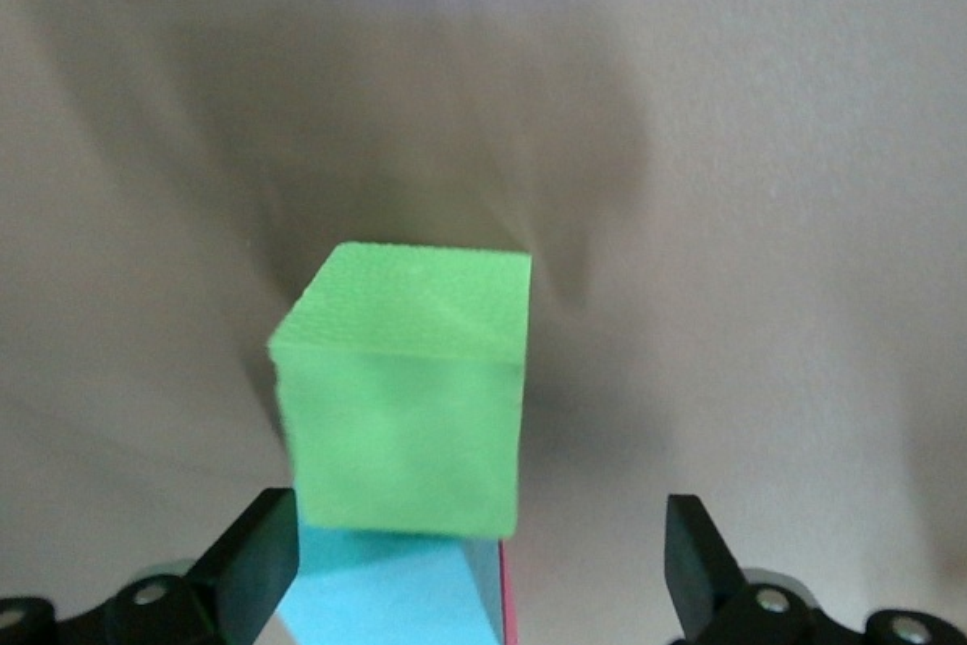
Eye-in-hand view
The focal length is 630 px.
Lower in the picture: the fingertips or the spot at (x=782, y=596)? the spot at (x=782, y=596)
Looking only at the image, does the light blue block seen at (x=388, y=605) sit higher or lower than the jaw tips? lower
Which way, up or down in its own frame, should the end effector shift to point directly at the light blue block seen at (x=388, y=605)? down
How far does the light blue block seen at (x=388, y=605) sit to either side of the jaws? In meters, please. left 0.030 m
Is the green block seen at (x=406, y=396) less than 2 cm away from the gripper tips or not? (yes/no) no
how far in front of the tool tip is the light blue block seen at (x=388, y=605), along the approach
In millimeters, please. roughly 21 mm
